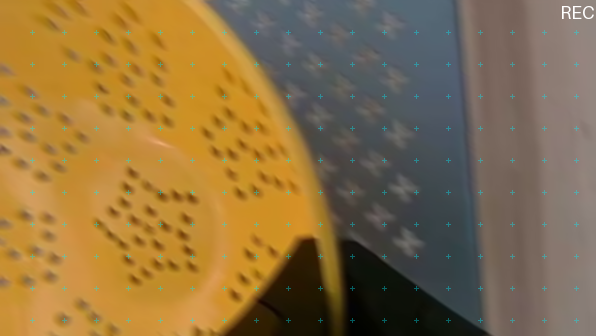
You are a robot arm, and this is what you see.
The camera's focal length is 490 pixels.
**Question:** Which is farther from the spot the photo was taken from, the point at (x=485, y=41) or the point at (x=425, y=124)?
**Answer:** The point at (x=485, y=41).

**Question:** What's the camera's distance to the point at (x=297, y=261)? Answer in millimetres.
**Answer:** 91 millimetres.

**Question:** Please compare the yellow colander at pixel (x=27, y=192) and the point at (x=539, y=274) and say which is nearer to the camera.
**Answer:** The yellow colander at pixel (x=27, y=192).

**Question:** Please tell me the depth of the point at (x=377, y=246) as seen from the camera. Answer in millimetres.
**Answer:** 143 millimetres.

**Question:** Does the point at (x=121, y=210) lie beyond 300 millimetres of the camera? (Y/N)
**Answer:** N.

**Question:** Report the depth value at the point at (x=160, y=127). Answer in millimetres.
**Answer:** 147 millimetres.

